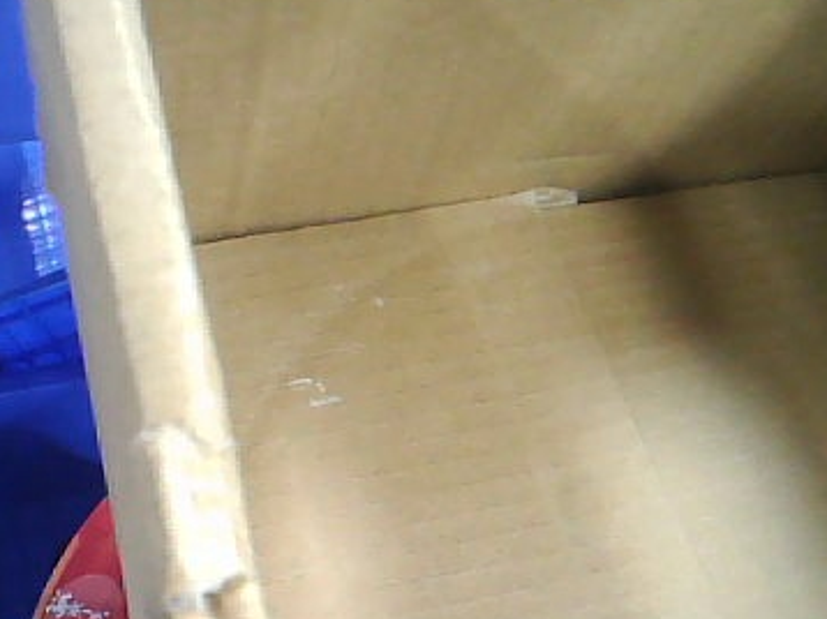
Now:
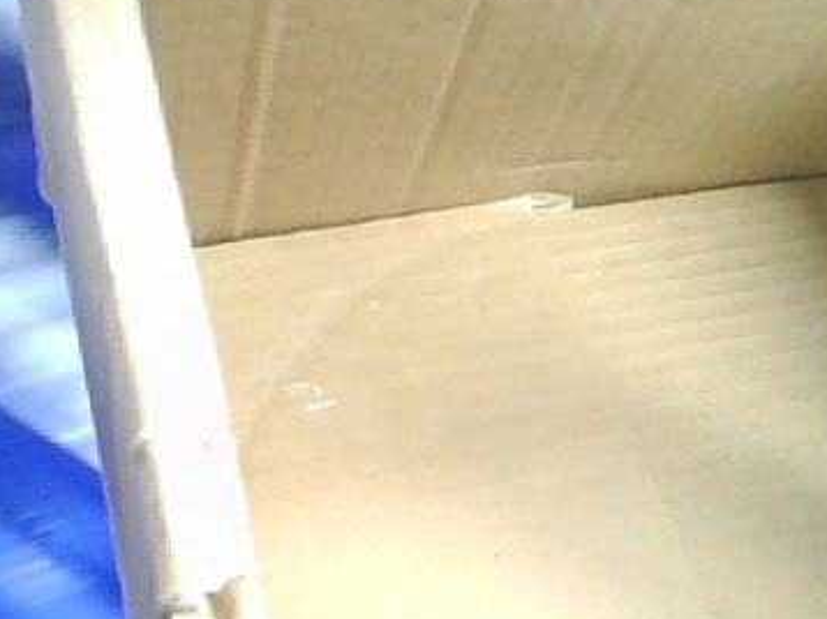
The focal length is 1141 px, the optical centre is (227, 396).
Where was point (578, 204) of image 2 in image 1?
[582, 199]
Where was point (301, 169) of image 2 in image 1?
[302, 165]
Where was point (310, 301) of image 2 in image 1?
[312, 297]
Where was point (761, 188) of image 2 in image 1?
[767, 182]
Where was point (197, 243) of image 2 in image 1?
[199, 240]
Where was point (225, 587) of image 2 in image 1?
moved
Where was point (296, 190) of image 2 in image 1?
[298, 186]
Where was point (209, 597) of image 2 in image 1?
moved
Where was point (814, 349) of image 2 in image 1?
[818, 343]
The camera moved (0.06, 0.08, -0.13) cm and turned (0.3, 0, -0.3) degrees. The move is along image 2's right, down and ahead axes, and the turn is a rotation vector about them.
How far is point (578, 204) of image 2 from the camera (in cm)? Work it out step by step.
Same point in image 1: (582, 199)
Lens distortion: small
With the camera's turn undone = (582, 199) rotated by (-0.3, 0, 0.3) degrees = (583, 207)
Parallax in x = 583 − 578 = 5 px, too small to triangulate
Estimated depth ≈ 36.9 cm
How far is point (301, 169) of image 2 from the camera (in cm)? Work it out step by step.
Same point in image 1: (302, 165)
Lens distortion: small
With the camera's turn undone = (302, 165) rotated by (-0.3, 0, 0.3) degrees = (303, 172)
Parallax in y = 172 − 169 = 3 px, too small to triangulate
Estimated depth ≈ 32.6 cm
